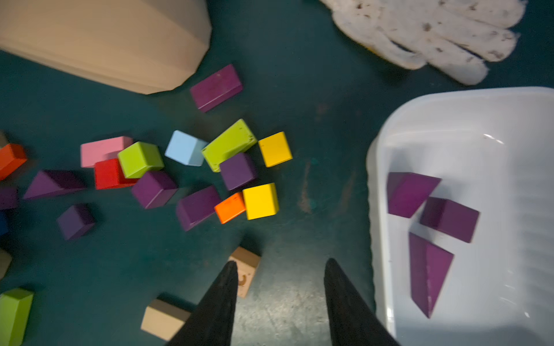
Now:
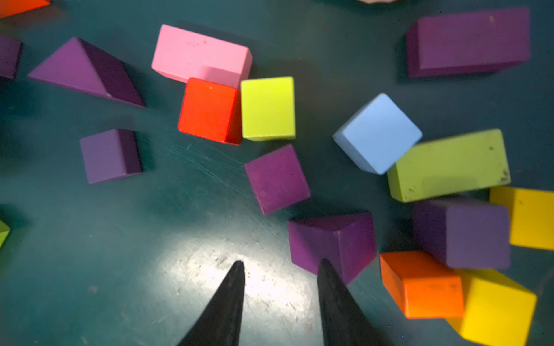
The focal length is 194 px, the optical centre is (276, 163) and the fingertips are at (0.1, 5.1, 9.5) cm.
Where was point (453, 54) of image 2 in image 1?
[209, 96]
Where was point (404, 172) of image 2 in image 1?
[210, 158]
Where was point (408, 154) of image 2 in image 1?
[207, 149]
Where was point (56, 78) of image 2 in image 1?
[35, 193]
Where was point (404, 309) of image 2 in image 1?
[220, 220]
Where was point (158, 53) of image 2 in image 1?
[82, 158]
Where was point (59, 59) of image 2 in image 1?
[35, 184]
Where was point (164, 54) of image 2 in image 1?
[85, 157]
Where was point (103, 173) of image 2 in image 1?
[72, 230]
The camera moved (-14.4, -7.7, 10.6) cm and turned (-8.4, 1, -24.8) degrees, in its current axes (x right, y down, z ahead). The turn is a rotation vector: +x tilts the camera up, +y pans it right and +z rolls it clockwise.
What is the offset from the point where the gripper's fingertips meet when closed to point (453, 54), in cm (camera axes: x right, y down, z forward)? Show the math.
Same point in image 1: (209, 96)
Lens distortion: small
Corrected for the turn = (209, 96) rotated by (8.4, -1, 24.8) degrees = (244, 37)
Shift in x = 244 − 453 = -209 px
Pixels from centre = 244 − 276 = -32 px
Depth = (focal length × move right − pixels from centre × move ahead) / shift = (194 × (-14.4) − (-32) × 10.6) / (-209) = (-2793.6 − (-339.2)) / (-209) = -2454.4 / (-209) = 11.7 cm
Right of the camera ≈ 10.7 cm
Down from the camera ≈ -6.1 cm
From the fingertips = (right, down, depth) − fingertips = (10.7, -6.1, 11.7) − (0.1, 5.1, 9.5) = (10.6, -11.2, 2.2) cm
If I closed now, would that point be between the fingertips? no
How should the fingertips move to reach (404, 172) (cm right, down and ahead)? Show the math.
Same point in image 1: (210, 158)
Lens distortion: small
Corrected for the turn = (210, 158) rotated by (8.4, -1, 24.8) degrees = (219, 101)
Shift in x = 219 − 404 = -185 px
Pixels from centre = 219 − 276 = -57 px
Depth = (focal length × move right − pixels from centre × move ahead) / shift = (194 × (-14.4) − (-57) × 10.6) / (-185) = (-2793.6 − (-604.2)) / (-185) = -2189.4 / (-185) = 11.8 cm
Right of the camera = (x − centre x) × depth / focal length = (404 − 276) × 11.8 / 194 = 7.8 cm
Down from the camera = (y − centre y) × depth / focal length = (172 − 163) × 11.8 / 194 = 0.5 cm
From the fingertips = (right, down, depth) − fingertips = (7.8, 0.5, 11.8) − (0.1, 5.1, 9.5) = (7.7, -4.6, 2.3) cm
If I closed now, would that point be between the fingertips? no
